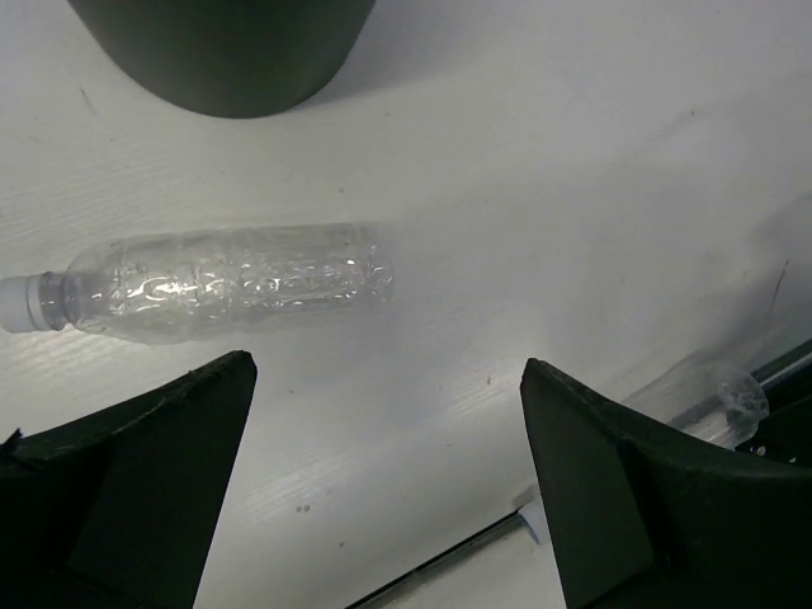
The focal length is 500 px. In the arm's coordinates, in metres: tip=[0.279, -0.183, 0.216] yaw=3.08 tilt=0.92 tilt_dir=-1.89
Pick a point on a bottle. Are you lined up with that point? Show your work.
Bottle: pixel (156, 288)
Spot straight below the gripper: (306, 332)
Error right in the image ~ -0.089 m
Error up in the image ~ 0.028 m
Image right, in the arm's axes = (cos(yaw), sin(yaw)) = (cos(3.08), sin(3.08)) = (-0.998, 0.062)
Image up, in the arm's axes = (-sin(yaw), cos(yaw)) = (-0.062, -0.998)
Move = error right * image right + error up * image up = -0.089 * (-0.998, 0.062) + 0.028 * (-0.062, -0.998) = (0.087, -0.033) m
New position = tip + move = (0.279, -0.183) + (0.087, -0.033) = (0.366, -0.216) m
Length of the move = sqrt(0.087**2 + (-0.033)**2) = 0.093 m
Lined up (within 0.02 m)? 0.093 >= 0.02, so no
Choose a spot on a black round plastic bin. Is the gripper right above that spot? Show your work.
Black round plastic bin: pixel (221, 57)
Spot straight below the gripper: (306, 332)
Error right in the image ~ -0.051 m
Error up in the image ~ 0.131 m
Image right, in the arm's axes = (cos(yaw), sin(yaw)) = (cos(3.08), sin(3.08)) = (-0.998, 0.062)
Image up, in the arm's axes = (-sin(yaw), cos(yaw)) = (-0.062, -0.998)
Move = error right * image right + error up * image up = -0.051 * (-0.998, 0.062) + 0.131 * (-0.062, -0.998) = (0.043, -0.134) m
New position = tip + move = (0.279, -0.183) + (0.043, -0.134) = (0.322, -0.317) m
Length of the move = sqrt(0.043**2 + (-0.134)**2) = 0.141 m
Lined up (within 0.02 m)? 0.141 >= 0.02, so no
